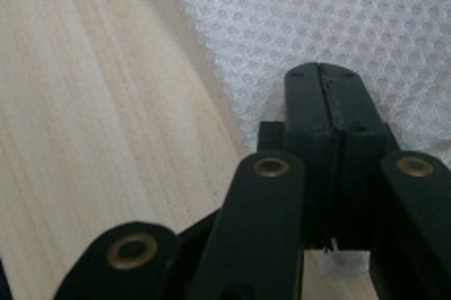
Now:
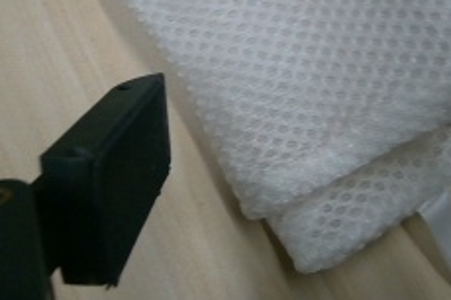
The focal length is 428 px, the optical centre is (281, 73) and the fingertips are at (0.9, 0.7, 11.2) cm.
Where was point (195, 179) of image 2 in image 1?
[212, 165]
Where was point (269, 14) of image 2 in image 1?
out of view
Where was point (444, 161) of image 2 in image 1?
out of view
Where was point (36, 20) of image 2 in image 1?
out of view
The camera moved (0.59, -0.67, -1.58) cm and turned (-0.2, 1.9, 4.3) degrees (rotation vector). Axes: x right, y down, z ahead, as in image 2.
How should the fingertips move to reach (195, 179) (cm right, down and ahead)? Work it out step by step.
Same point in image 1: (212, 165)
Lens distortion: small
Corrected for the turn = (212, 165) rotated by (0.2, -1.9, -4.3) degrees = (205, 169)
Parallax in x = 205 - 195 = 10 px
Pixels from centre = 205 - 281 = -76 px
Depth = (focal length × move right - pixels from centre × move ahead) / parallax = (428 × 0.59 - (-76) × (-1.58)) / 10 = (252.52 - 120.08) / 10 = 132.44 / 10 = 13.2 cm
Right of the camera = (x - centre x) × depth / focal length = (195 - 281) × 13.2 / 428 = -2.7 cm
Down from the camera = (y - centre y) × depth / focal length = (179 - 73) × 13.2 / 428 = 3.3 cm
From the fingertips = (right, down, depth) - fingertips = (-2.7, 3.3, 13.2) - (0.9, 0.7, 11.2) = (-3.6, 2.6, 2.0) cm
Between the fingers? no
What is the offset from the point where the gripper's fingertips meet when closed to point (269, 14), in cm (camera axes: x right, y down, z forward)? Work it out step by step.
Same point in image 1: out of view, so can't triangulate
Depth ≈ 12.8 cm
Right of the camera = (x - centre x) × depth / focal length = (269 - 281) × 12.8 / 428 = -0.4 cm
Down from the camera = (y - centre y) × depth / focal length = (14 - 73) × 12.8 / 428 = -1.8 cm
From the fingertips = (right, down, depth) - fingertips = (-0.4, -1.8, 12.8) - (0.9, 0.7, 11.2) = (-1.3, -2.5, 1.6) cm
Between the fingers? no
